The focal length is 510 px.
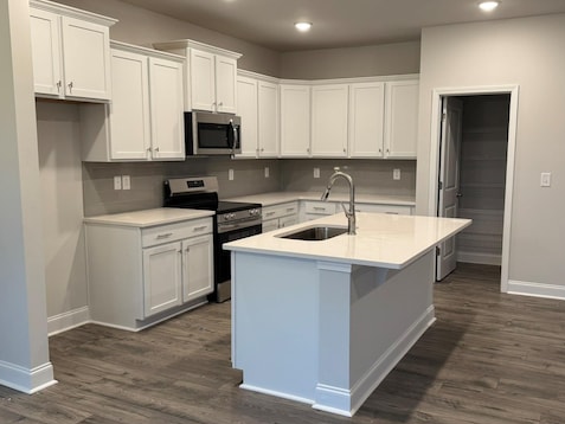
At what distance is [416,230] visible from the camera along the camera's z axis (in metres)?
3.45

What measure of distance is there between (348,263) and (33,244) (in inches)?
72.9

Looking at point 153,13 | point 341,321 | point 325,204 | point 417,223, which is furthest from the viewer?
point 325,204

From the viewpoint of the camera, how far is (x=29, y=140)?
118 inches

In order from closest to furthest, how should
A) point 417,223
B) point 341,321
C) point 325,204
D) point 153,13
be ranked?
point 341,321, point 417,223, point 153,13, point 325,204

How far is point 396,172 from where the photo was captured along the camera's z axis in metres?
6.12

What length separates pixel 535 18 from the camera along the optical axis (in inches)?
183

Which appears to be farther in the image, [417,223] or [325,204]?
[325,204]

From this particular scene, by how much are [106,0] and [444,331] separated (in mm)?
3864

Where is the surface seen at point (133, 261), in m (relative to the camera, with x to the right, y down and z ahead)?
(-1.14, 0.38, 4.00)

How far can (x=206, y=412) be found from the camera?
2.83 m

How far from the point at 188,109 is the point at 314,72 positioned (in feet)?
7.93

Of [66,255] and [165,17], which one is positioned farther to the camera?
[165,17]

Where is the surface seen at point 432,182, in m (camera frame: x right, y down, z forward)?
(1.59, -0.31, 5.32)

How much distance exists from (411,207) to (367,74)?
182 cm

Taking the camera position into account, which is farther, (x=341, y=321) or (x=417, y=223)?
(x=417, y=223)

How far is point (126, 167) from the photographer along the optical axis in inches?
179

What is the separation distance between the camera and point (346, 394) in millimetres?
2769

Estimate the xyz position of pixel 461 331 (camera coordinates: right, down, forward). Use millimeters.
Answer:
(1421, 945, 4003)

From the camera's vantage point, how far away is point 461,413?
9.01ft

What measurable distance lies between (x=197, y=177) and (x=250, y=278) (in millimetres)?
2455

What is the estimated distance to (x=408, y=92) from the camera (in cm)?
558

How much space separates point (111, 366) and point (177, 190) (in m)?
1.95
